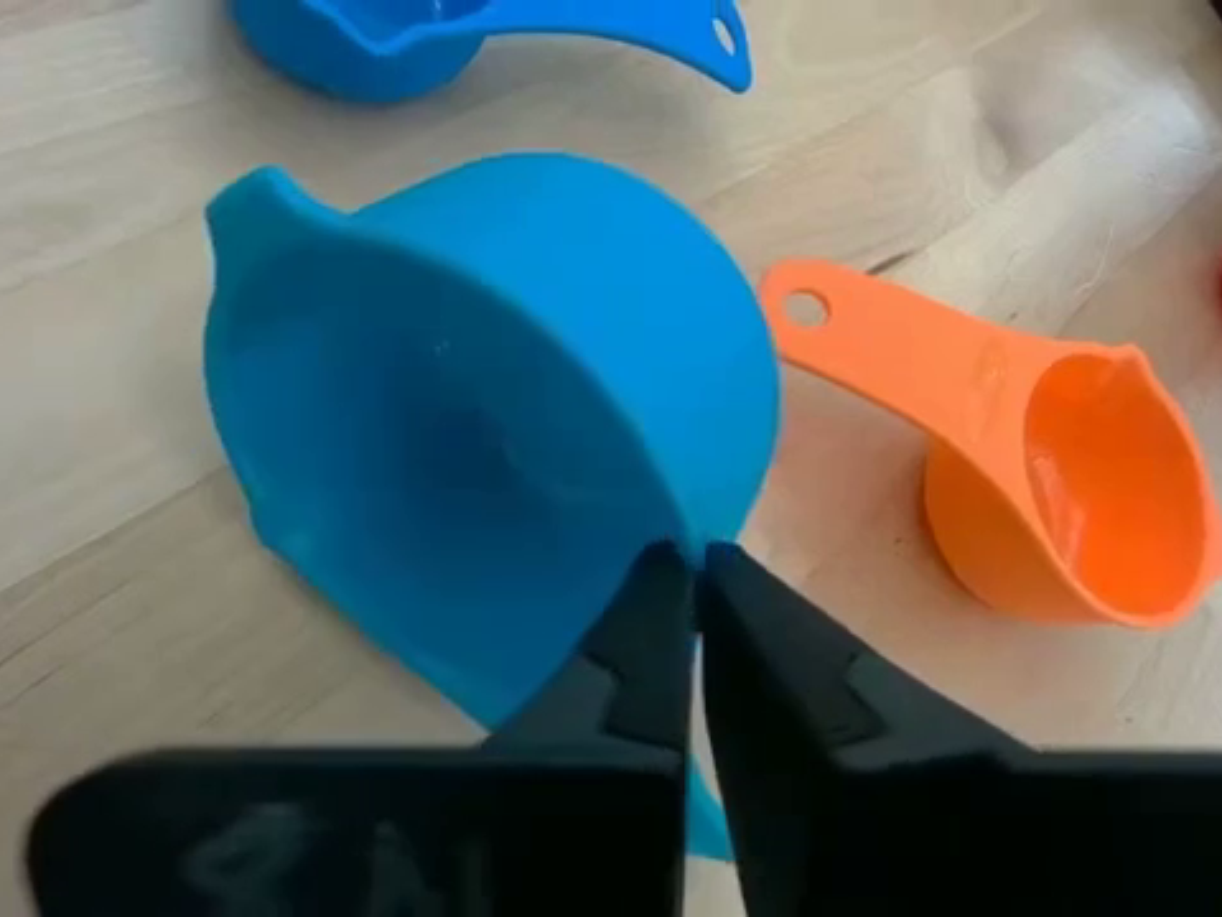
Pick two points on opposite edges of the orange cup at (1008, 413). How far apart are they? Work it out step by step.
Physical size ≈ 10.3 cm
Endpoints: (911, 290), (1173, 622)
Apparent size = √((1173 - 911)² + (622 - 290)²) = 423 px
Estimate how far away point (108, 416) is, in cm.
15.1
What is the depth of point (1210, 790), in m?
0.04
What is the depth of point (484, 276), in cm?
9.3
